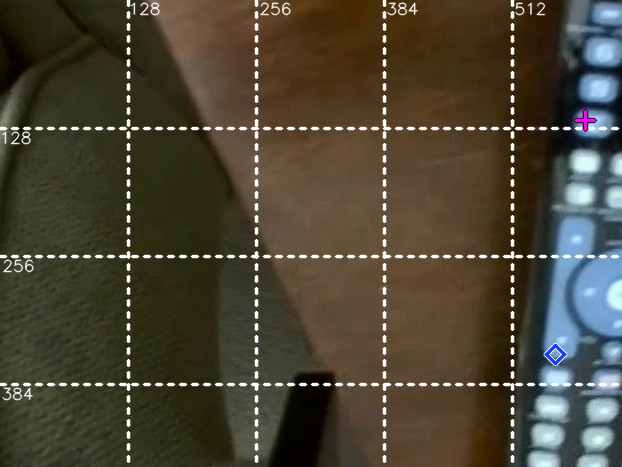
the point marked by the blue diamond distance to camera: 9.6 inches
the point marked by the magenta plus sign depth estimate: 8.5 inches
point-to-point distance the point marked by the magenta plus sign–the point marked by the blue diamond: 2.7 inches
